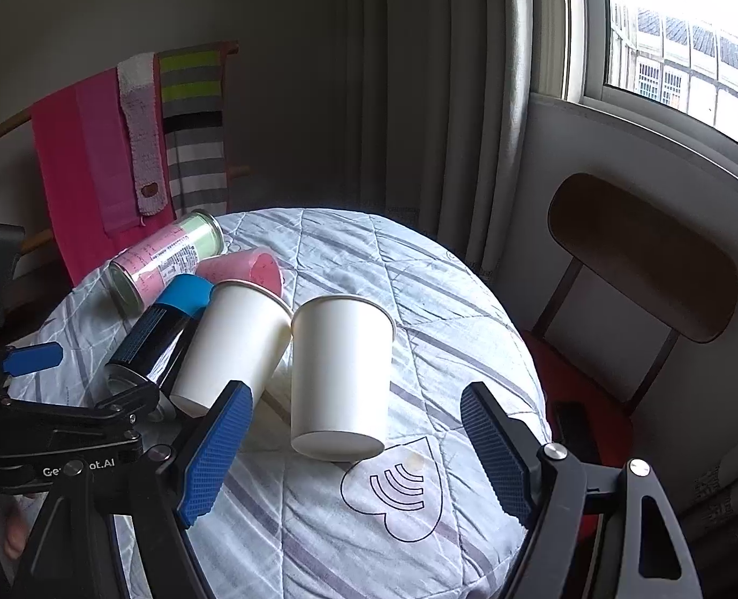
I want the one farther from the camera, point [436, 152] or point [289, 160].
point [289, 160]
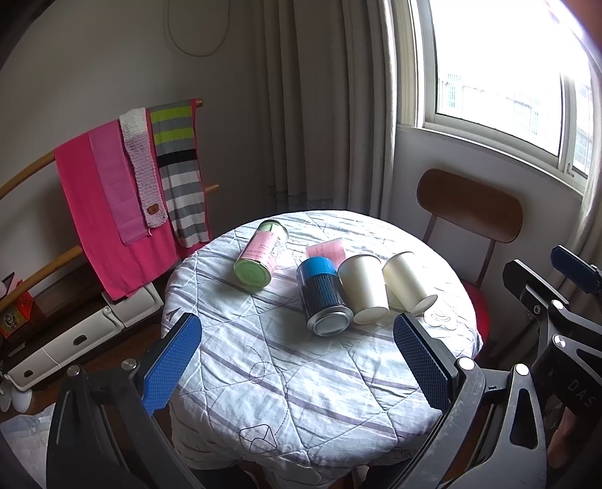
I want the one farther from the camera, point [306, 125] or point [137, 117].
point [306, 125]
